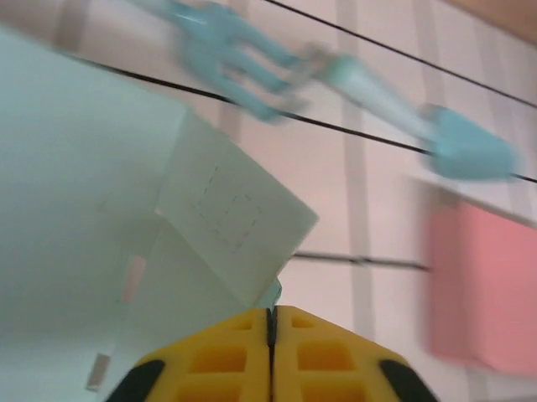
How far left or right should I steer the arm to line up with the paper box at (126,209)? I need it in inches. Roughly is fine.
3 to the left
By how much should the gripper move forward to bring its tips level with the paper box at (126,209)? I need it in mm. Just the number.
87
